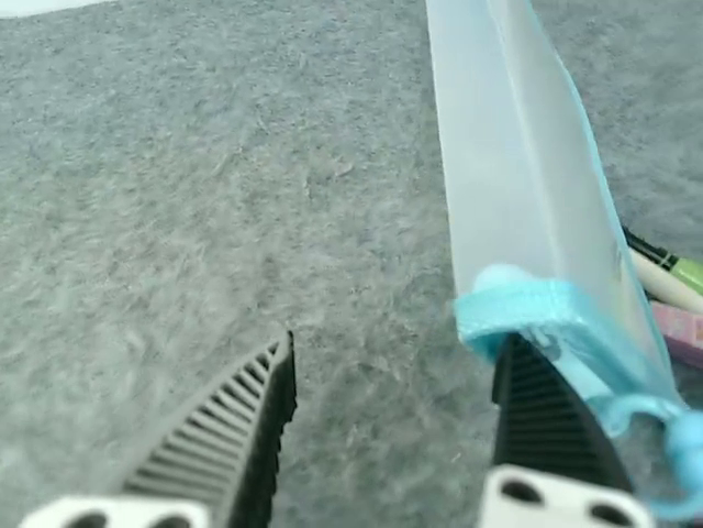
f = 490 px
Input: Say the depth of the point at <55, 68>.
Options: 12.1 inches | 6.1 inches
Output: 12.1 inches
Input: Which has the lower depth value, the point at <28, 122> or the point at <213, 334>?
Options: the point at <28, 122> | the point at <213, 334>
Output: the point at <213, 334>
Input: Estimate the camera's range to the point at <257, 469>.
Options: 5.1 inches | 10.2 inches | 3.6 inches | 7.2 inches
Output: 3.6 inches
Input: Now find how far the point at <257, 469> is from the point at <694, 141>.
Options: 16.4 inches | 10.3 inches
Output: 10.3 inches
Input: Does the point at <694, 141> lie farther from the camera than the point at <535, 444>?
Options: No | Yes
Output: Yes
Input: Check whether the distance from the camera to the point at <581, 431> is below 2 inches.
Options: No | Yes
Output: No
